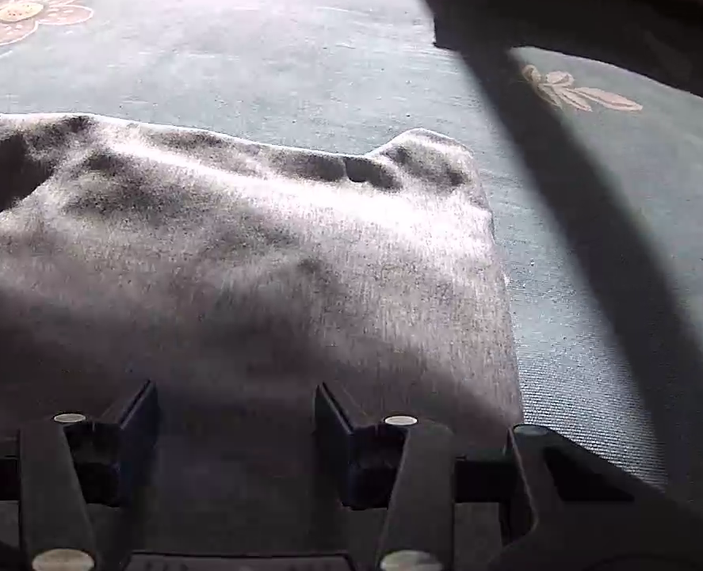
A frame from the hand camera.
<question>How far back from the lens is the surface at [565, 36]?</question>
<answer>Roughly 58.0 cm.</answer>
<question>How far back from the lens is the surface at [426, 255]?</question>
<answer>Roughly 24.8 cm.</answer>
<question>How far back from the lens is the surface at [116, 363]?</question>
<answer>Roughly 17.9 cm.</answer>
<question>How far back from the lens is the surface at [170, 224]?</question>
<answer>Roughly 22.4 cm.</answer>
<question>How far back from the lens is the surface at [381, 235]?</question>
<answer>Roughly 24.7 cm.</answer>
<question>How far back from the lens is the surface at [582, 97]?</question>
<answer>Roughly 45.9 cm.</answer>
